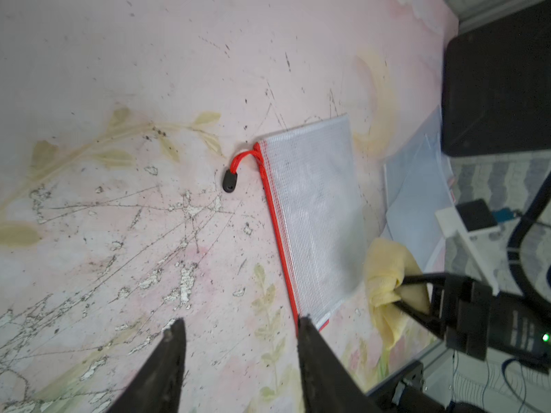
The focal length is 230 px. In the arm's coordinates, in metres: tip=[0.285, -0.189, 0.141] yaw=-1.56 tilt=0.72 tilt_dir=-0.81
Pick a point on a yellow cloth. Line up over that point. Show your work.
Yellow cloth: at (390, 263)
Where the gripper would land: (164, 263)
Error right in the image ≈ 0.246 m
Error up in the image ≈ -0.020 m
Image right, in the arm's axes = (cos(yaw), sin(yaw)) = (cos(-1.56), sin(-1.56)) = (0.011, -1.000)
Image up, in the arm's axes = (-sin(yaw), cos(yaw)) = (1.000, 0.011)
Move = error right · image right + error up · image up = 0.246 · (0.011, -1.000) + (-0.020) · (1.000, 0.011) = (-0.017, -0.246) m
Goal = tip + move = (0.285, -0.189) + (-0.017, -0.246) = (0.268, -0.435) m
Length of the move = √((-0.017)² + (-0.246)²) = 0.247 m
Lined up to begin with (within 0.02 m)? 0.247 ≥ 0.02, so no
